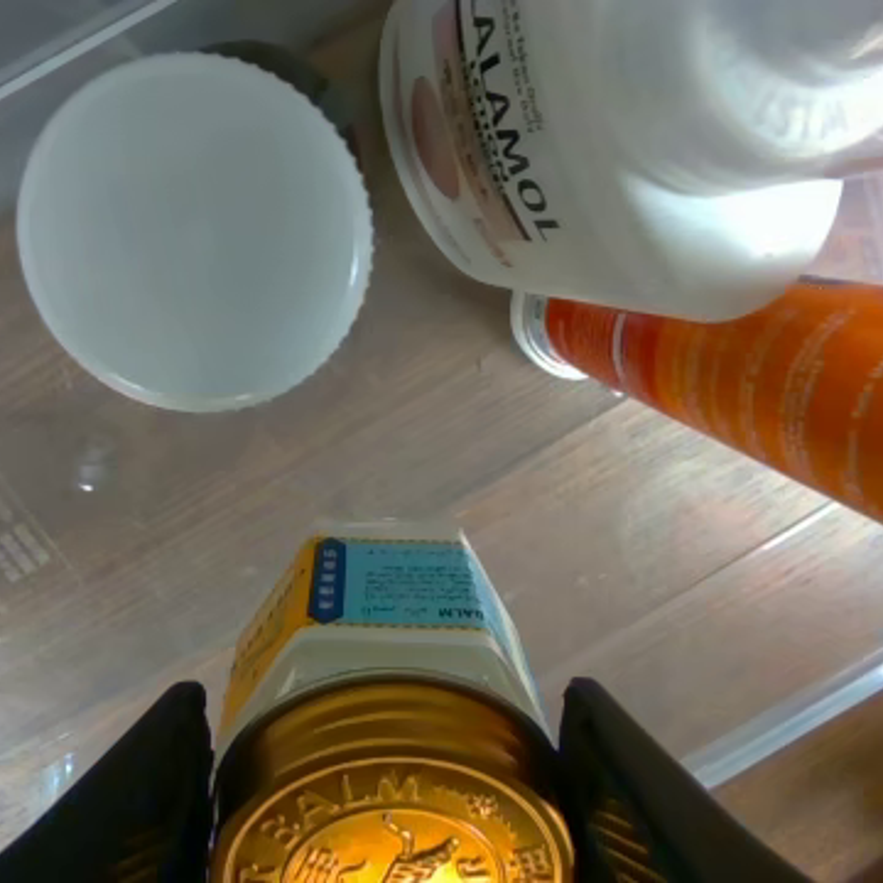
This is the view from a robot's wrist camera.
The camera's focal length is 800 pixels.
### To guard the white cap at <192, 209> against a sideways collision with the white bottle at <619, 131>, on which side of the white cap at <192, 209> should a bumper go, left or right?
right

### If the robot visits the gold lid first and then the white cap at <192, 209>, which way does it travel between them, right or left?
left

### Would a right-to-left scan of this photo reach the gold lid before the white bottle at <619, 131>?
no

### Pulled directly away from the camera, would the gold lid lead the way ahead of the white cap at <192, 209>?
no

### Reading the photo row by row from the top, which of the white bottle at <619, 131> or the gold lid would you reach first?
the white bottle

